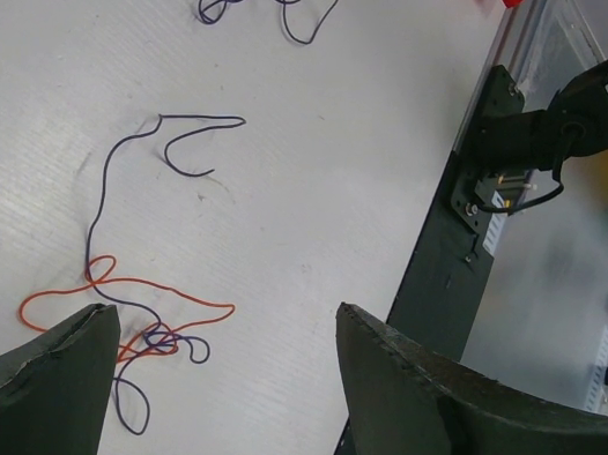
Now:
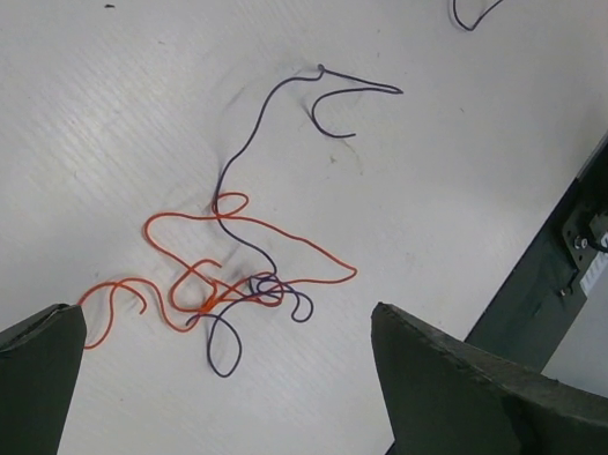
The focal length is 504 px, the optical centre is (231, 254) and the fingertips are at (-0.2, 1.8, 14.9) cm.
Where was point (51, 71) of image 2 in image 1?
out of view
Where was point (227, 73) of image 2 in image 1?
[69, 143]
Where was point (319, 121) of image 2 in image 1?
[177, 165]
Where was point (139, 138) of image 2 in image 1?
out of view
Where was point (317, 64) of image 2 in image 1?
[157, 113]
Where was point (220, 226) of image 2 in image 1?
[97, 293]
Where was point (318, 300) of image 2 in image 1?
[213, 338]
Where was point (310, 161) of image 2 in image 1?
[177, 204]
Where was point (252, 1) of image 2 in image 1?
[77, 70]
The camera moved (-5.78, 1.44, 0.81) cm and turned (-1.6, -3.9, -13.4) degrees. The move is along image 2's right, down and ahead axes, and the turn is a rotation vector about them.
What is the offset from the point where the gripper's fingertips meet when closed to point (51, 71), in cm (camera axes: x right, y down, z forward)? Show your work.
Match in image 1: out of view, so can't triangulate
Estimated depth ≈ 26.0 cm
Right of the camera = (x − centre x) × depth / focal length = (51 − 231) × 26.0 / 504 = -9.3 cm
Down from the camera = (y − centre y) × depth / focal length = (71 − 254) × 26.0 / 504 = -9.4 cm
From the fingertips = (right, down, depth) − fingertips = (-9.3, -9.4, 26.0) − (-0.2, 1.8, 14.9) = (-9.1, -11.2, 11.1) cm
If I closed now, would that point be between the fingertips? no
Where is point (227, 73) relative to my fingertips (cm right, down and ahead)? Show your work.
Match in image 1: (69, 143)
Lens distortion: small
With the camera's turn undone = (69, 143) rotated by (1.6, 3.9, 13.4) degrees = (136, 100)
Parallax in x = 136 − 227 = -91 px
Pixels from centre = 136 − 231 = -95 px
Depth = (focal length × move right − pixels from centre × move ahead) / parallax = (504 × (-5.78) − (-95) × 0.81) / (-91) = (-2913.12 − (-76.95)) / (-91) = -2836.17 / (-91) = 31.2 cm
Right of the camera = (x − centre x) × depth / focal length = (227 − 231) × 31.2 / 504 = -0.2 cm
Down from the camera = (y − centre y) × depth / focal length = (73 − 254) × 31.2 / 504 = -11.2 cm
From the fingertips = (right, down, depth) − fingertips = (-0.2, -11.2, 31.2) − (-0.2, 1.8, 14.9) = (0.0, -13.0, 16.3) cm
If I closed now, would that point be between the fingertips? no
